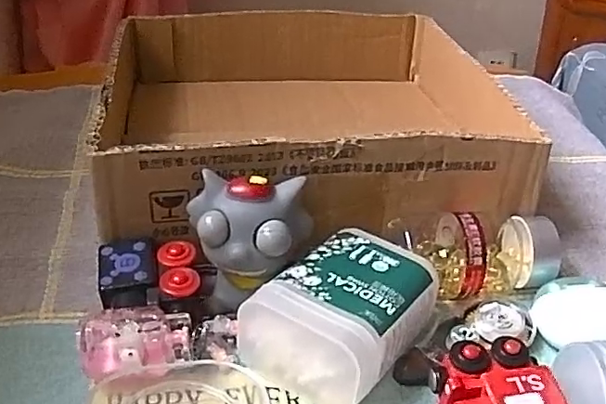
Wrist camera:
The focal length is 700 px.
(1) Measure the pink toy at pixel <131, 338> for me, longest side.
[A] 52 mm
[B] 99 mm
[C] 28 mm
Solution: A
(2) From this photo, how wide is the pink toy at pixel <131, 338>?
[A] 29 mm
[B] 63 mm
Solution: A
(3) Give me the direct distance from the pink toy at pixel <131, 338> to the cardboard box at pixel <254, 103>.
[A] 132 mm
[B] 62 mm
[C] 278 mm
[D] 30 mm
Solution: C
